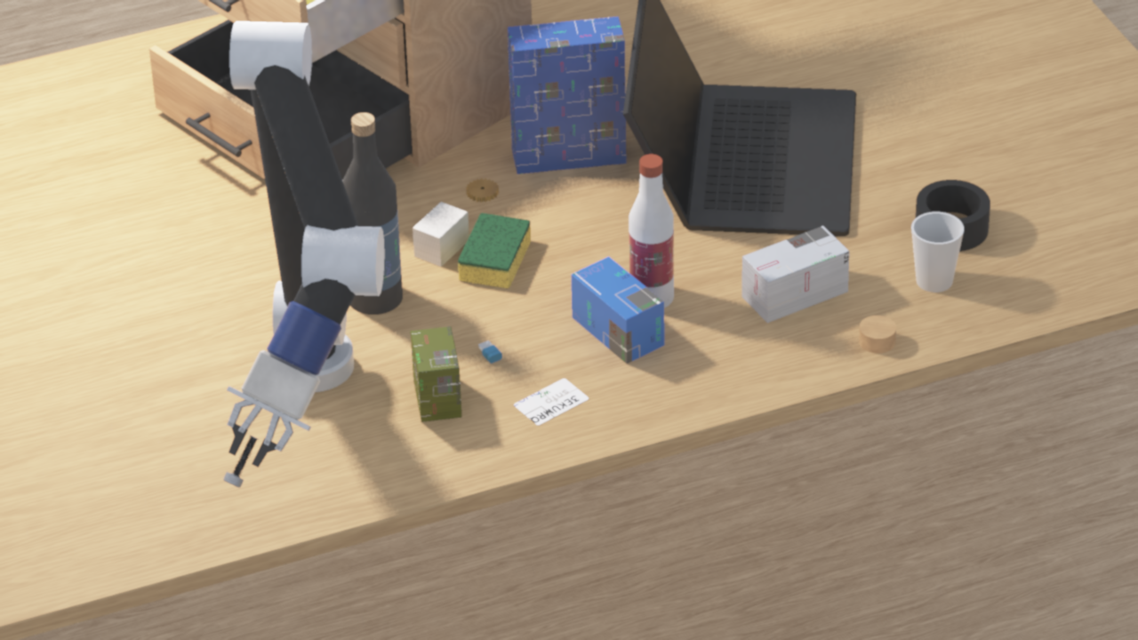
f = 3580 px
Prompt: Tell me the distance from the viewpoint to the cup at 936,250. Answer in cm.
Response: 482

Prompt: What is the true 3D distance from the bolt at 244,457 to the cup at 936,250, in cm?
Response: 110

Prompt: is the laptop at 739,141 closer than 200 centimeters to the camera
(yes/no)
Response: no

Prompt: Hey, which is nearer the camera, point 76,14 or the bolt at 244,457?
Response: bolt at 244,457

Prompt: the depth at point 486,549, in cm?
Response: 564

Prompt: Which sits further from the lens, the card at 550,402 or point 1037,586?
Response: point 1037,586

Prompt: What's the camera's distance to point 798,296, in cm?
Response: 483

Prompt: What distance is there between the laptop at 739,141 and the card at 550,402, in cm?
Response: 61

